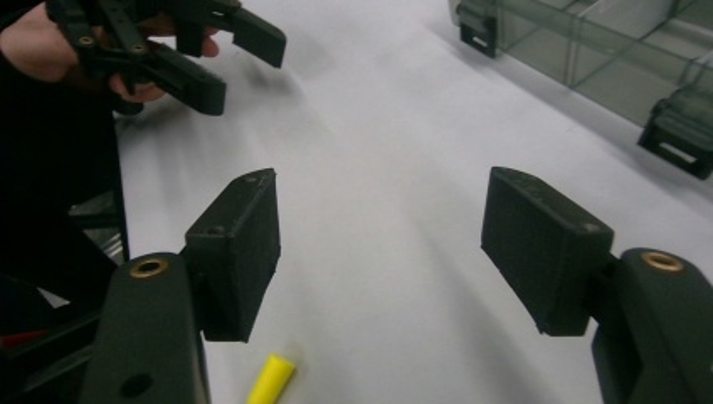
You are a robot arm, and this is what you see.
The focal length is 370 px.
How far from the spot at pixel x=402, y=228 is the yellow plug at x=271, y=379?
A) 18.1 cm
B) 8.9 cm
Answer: B)
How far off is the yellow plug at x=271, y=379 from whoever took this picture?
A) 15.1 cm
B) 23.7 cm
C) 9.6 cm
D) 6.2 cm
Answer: A)
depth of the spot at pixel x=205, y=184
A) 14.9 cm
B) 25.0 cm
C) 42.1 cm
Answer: B)
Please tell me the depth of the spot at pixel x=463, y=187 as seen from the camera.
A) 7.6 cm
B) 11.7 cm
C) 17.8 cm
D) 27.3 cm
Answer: C)
